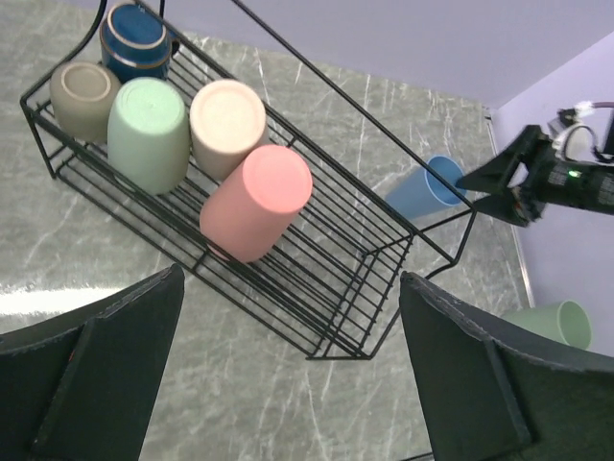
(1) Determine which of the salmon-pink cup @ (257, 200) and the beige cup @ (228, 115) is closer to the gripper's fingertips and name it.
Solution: salmon-pink cup
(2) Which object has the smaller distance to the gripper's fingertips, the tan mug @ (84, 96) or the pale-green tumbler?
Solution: pale-green tumbler
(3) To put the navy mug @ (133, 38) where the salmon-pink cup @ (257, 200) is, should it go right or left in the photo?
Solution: right
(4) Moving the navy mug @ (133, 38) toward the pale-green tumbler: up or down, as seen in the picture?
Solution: down
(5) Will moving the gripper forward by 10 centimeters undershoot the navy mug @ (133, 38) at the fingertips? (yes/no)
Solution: yes
